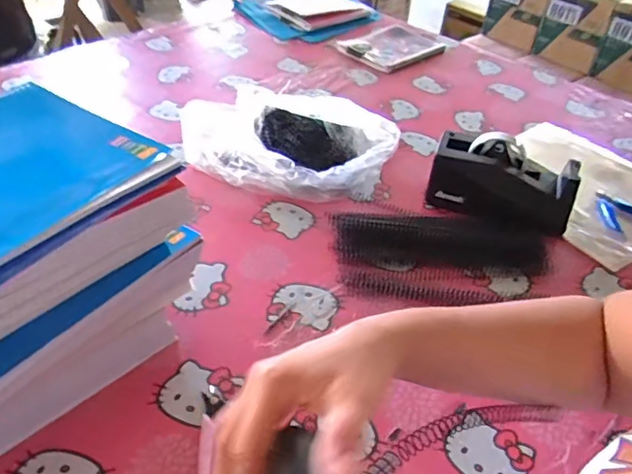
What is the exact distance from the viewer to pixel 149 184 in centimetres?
45.8

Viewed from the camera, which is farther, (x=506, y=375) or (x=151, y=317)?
(x=151, y=317)

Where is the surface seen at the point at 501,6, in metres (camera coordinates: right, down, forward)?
(0.808, -1.005, 2.402)

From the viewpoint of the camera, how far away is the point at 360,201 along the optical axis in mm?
836

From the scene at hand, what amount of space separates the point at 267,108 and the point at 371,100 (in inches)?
9.67

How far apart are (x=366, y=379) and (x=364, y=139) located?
63.3 cm

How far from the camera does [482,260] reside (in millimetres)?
731

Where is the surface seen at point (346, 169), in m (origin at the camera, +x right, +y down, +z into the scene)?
(0.044, -0.099, 0.799)

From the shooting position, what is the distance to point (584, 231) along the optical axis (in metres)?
0.805

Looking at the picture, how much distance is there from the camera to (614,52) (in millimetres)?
2134

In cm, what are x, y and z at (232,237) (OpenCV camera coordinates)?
(-11.5, 0.1, 75.1)

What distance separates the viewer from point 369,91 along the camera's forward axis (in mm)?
1101

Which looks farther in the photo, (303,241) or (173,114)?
(173,114)

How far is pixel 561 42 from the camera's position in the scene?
217.0cm

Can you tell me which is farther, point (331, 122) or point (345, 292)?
point (331, 122)

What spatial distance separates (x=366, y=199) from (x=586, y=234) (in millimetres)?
324

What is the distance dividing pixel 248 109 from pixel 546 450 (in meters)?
0.698

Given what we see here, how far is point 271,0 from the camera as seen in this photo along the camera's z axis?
4.546 ft

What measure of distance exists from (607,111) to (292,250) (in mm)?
763

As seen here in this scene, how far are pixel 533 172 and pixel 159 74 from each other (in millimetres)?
742

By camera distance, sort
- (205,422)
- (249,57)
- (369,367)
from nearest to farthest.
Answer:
1. (369,367)
2. (205,422)
3. (249,57)

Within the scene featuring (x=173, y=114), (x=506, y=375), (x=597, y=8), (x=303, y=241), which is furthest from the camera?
(x=597, y=8)

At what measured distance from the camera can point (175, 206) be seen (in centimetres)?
49.0
